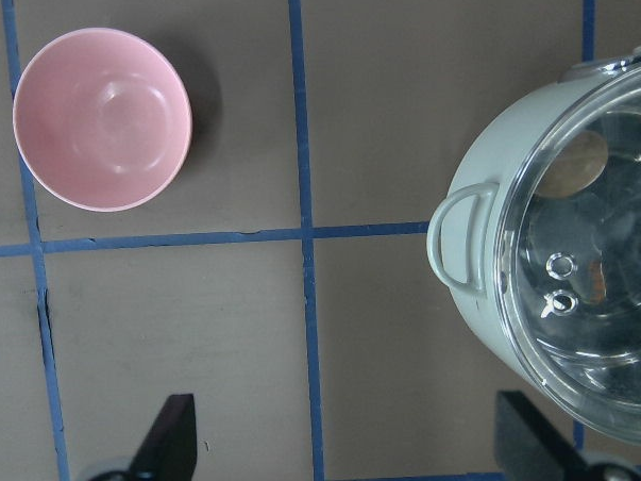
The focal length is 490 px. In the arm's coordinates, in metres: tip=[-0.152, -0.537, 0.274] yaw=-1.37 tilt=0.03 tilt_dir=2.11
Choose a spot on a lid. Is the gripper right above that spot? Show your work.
Lid: pixel (569, 238)
Spot straight below the gripper: (325, 257)
Error right in the image ~ 0.191 m
Error up in the image ~ 0.020 m
Image right, in the arm's axes = (cos(yaw), sin(yaw)) = (cos(-1.37), sin(-1.37)) = (0.199, -0.980)
Image up, in the arm's axes = (-sin(yaw), cos(yaw)) = (0.980, 0.199)
Move = error right * image right + error up * image up = 0.191 * (0.199, -0.980) + 0.020 * (0.980, 0.199) = (0.058, -0.183) m
Goal = tip + move = (-0.152, -0.537) + (0.058, -0.183) = (-0.094, -0.720) m
Distance to move = sqrt(0.058**2 + (-0.183)**2) = 0.192 m
Lined up (within 0.02 m)? 0.192 >= 0.02, so no
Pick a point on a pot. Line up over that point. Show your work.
Pot: pixel (533, 242)
Spot straight below the gripper: (325, 257)
Error right in the image ~ 0.164 m
Error up in the image ~ 0.018 m
Image right, in the arm's axes = (cos(yaw), sin(yaw)) = (cos(-1.37), sin(-1.37)) = (0.199, -0.980)
Image up, in the arm's axes = (-sin(yaw), cos(yaw)) = (0.980, 0.199)
Move = error right * image right + error up * image up = 0.164 * (0.199, -0.980) + 0.018 * (0.980, 0.199) = (0.050, -0.157) m
Goal = tip + move = (-0.152, -0.537) + (0.050, -0.157) = (-0.102, -0.694) m
Distance to move = sqrt(0.050**2 + (-0.157)**2) = 0.165 m
Already lined up (within 0.02 m)? 0.165 >= 0.02, so no
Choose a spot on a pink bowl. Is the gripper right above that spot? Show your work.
Pink bowl: pixel (103, 116)
Spot straight below the gripper: (325, 257)
Error right in the image ~ -0.186 m
Error up in the image ~ 0.124 m
Image right, in the arm's axes = (cos(yaw), sin(yaw)) = (cos(-1.37), sin(-1.37)) = (0.199, -0.980)
Image up, in the arm's axes = (-sin(yaw), cos(yaw)) = (0.980, 0.199)
Move = error right * image right + error up * image up = -0.186 * (0.199, -0.980) + 0.124 * (0.980, 0.199) = (0.085, 0.207) m
Goal = tip + move = (-0.152, -0.537) + (0.085, 0.207) = (-0.067, -0.330) m
Distance to move = sqrt(0.085**2 + 0.207**2) = 0.224 m
Lined up (within 0.02 m)? 0.224 >= 0.02, so no
